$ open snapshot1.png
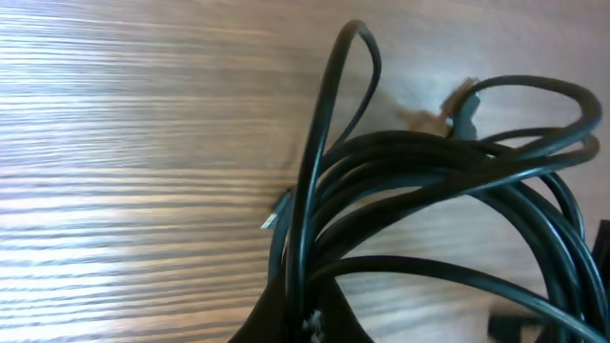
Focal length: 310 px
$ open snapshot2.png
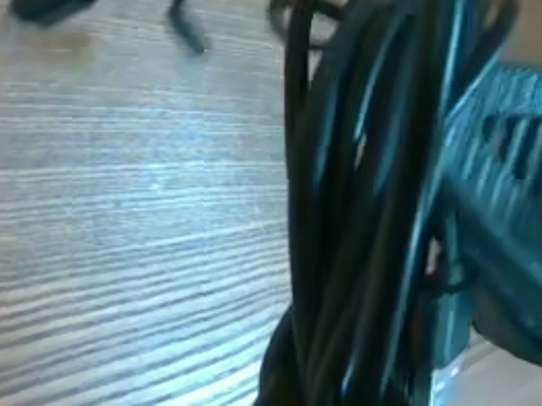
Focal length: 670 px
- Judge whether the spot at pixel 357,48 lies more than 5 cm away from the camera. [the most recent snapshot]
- Yes.
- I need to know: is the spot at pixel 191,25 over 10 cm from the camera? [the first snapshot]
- Yes.
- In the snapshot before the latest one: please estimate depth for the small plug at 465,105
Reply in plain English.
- The small plug at 465,105 sits about 21.0 cm away.
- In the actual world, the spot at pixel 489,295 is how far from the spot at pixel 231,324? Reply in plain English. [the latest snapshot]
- roughly 23.0 cm
